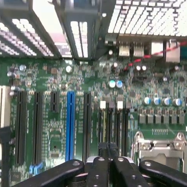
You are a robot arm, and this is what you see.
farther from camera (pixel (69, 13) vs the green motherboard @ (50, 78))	the green motherboard @ (50, 78)
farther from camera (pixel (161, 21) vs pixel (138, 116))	pixel (138, 116)
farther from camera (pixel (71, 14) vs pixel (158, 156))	pixel (158, 156)
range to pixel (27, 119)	195 mm
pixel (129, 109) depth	182 mm
